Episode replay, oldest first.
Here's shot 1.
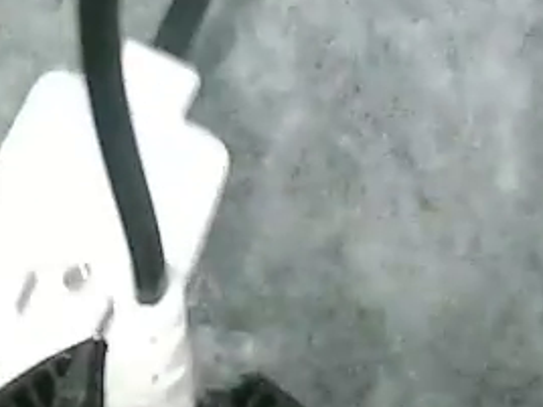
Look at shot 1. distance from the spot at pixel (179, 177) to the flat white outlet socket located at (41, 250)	26 mm
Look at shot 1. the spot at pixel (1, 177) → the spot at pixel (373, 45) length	61 mm
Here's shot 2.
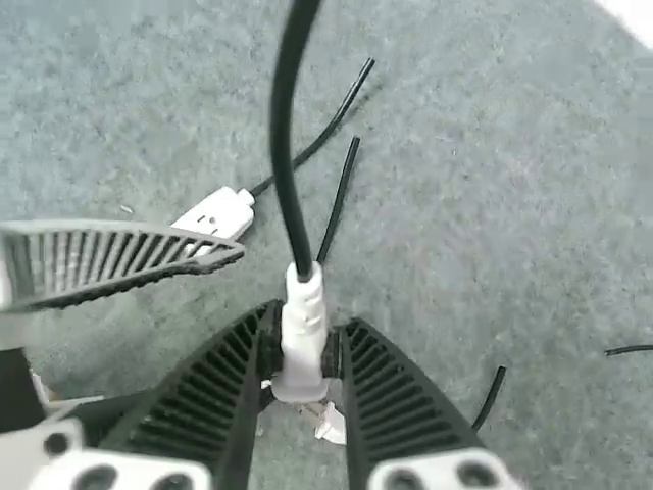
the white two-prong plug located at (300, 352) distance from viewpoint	119 mm
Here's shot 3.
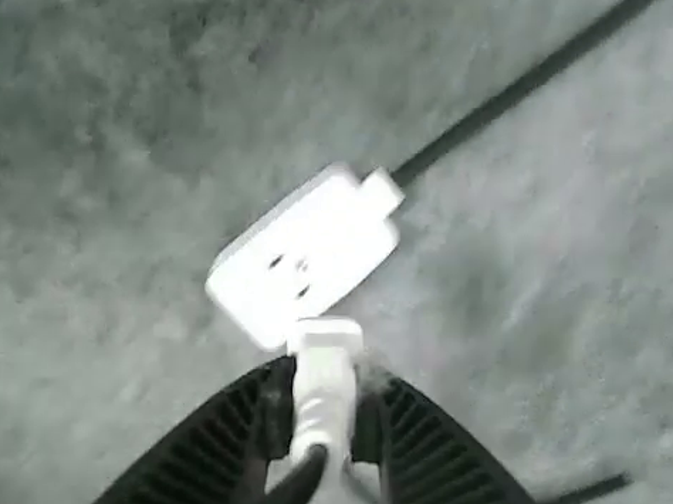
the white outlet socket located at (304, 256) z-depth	194 mm
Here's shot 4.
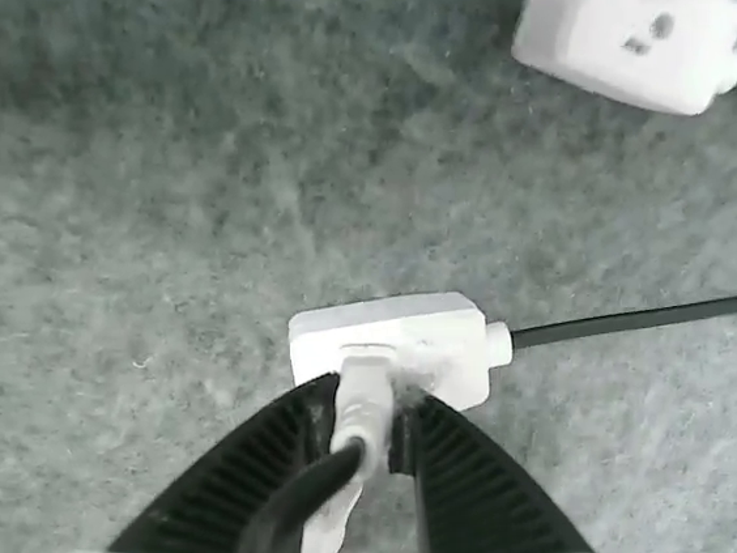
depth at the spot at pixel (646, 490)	197 mm
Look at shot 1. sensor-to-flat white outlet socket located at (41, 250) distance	133 mm
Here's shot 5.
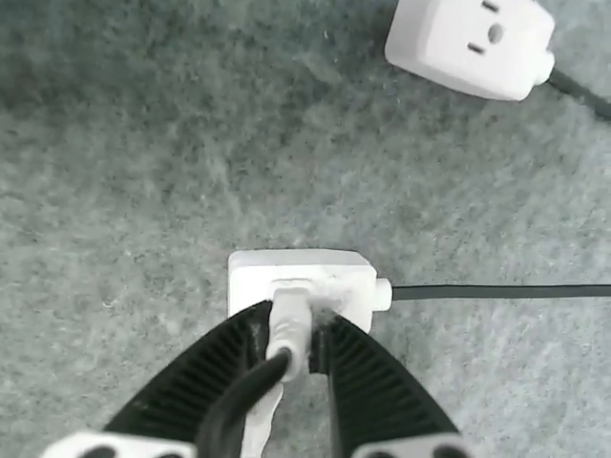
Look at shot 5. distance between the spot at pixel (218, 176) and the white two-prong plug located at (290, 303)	49 mm
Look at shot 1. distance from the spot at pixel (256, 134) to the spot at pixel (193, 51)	16 mm
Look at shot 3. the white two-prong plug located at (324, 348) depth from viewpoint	130 mm
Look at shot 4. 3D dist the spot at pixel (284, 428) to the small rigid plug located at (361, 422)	15 mm
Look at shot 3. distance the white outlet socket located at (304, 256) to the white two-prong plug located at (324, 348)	66 mm
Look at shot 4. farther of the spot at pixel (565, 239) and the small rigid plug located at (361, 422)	the spot at pixel (565, 239)
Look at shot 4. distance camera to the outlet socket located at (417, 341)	135 mm
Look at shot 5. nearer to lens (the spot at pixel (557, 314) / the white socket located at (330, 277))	the white socket located at (330, 277)
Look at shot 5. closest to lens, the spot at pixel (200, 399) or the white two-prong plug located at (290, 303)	the spot at pixel (200, 399)
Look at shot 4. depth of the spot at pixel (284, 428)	107 mm
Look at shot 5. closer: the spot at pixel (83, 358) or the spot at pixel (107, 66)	the spot at pixel (107, 66)
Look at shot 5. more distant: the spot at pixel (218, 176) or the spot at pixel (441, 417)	the spot at pixel (218, 176)
